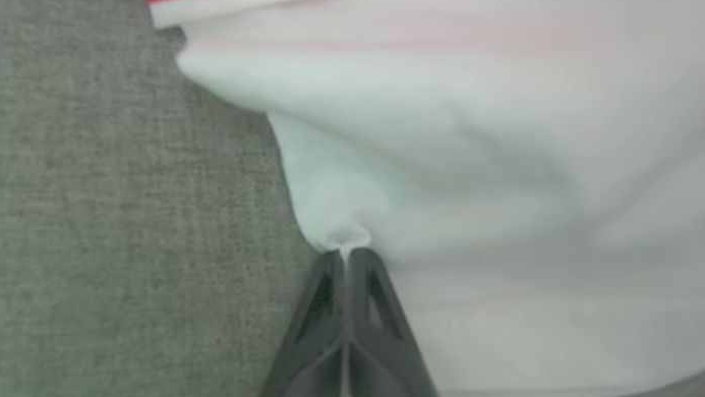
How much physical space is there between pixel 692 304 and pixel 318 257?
3.23 inches

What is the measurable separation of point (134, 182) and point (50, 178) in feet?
0.05

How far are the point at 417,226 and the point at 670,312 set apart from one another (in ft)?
0.20

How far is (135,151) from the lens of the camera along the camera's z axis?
3.51 inches

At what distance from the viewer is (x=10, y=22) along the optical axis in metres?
0.09

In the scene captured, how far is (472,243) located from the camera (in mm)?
96

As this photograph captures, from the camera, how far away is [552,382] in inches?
3.74

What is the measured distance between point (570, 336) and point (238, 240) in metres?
0.07

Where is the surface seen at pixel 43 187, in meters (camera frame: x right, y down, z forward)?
(-0.054, -0.002, 0.085)

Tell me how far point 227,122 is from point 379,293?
0.138 ft

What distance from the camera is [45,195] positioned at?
8.5 centimetres

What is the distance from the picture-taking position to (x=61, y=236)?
8.4cm

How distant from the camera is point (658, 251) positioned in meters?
0.10

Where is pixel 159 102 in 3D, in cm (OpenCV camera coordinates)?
(-3.5, -1.7, 9.2)

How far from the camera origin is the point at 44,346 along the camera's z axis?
8.0 centimetres

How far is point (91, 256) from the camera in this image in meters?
0.08

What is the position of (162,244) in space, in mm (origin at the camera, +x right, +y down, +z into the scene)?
(-34, 8, 86)
